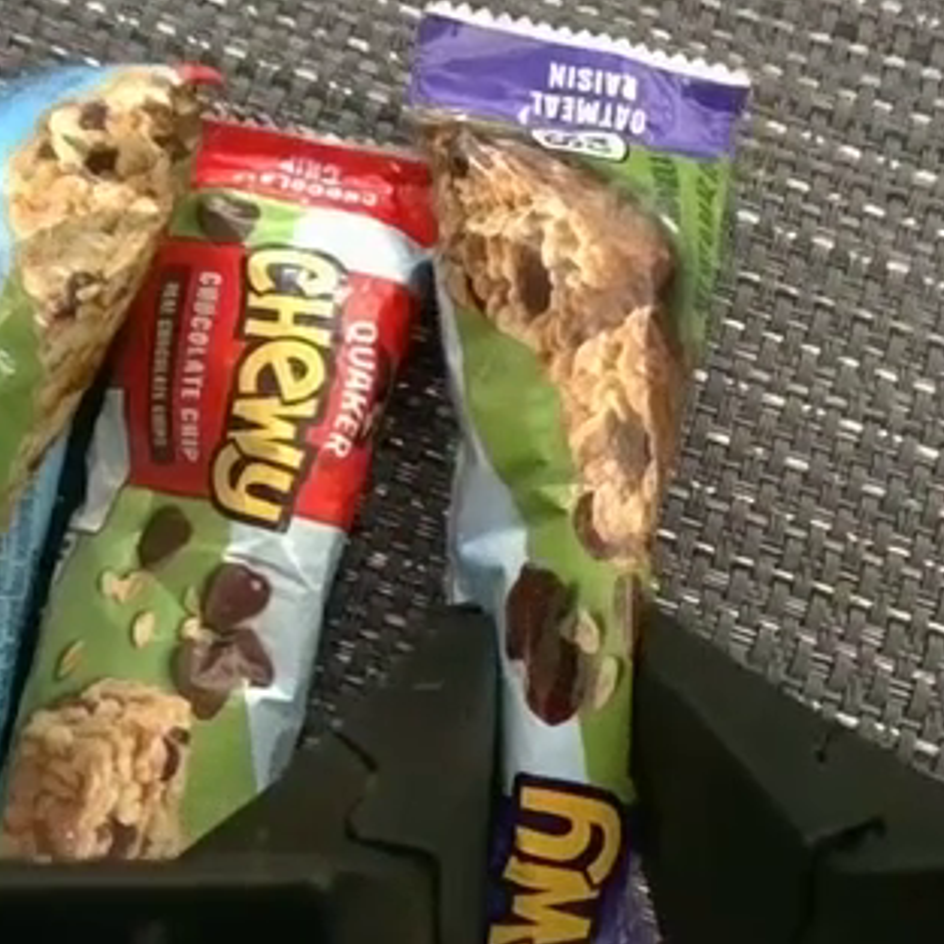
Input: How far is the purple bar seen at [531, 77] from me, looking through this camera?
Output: approx. 11.5cm
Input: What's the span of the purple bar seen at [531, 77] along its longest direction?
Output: approx. 3.9cm
